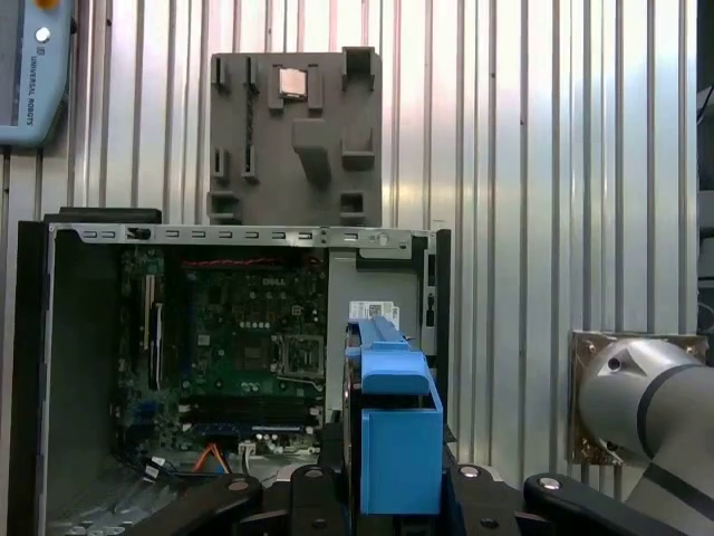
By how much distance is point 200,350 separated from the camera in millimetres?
519

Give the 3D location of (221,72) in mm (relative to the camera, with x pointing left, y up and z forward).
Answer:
(158, 239, 523)

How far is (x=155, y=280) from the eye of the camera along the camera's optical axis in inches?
20.14

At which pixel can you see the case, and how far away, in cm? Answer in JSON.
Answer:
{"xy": [32, 370], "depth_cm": 36.3}

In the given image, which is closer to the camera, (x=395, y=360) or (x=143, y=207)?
(x=395, y=360)

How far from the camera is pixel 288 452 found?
1.687 ft

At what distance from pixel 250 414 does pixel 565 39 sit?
0.599m

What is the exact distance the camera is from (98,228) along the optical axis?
36.4 centimetres

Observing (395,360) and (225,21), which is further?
(225,21)

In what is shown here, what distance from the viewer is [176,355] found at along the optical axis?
48.3 centimetres

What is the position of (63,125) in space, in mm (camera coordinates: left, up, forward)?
(362, 183, 544)

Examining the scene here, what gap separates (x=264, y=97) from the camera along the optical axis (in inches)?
21.10

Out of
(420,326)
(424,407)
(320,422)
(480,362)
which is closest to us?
(424,407)

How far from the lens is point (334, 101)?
53.8cm

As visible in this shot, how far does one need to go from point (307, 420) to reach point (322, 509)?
1.416 ft

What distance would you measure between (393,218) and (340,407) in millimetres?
254

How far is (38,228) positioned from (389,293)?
0.980 feet

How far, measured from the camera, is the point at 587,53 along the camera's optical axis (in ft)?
1.811
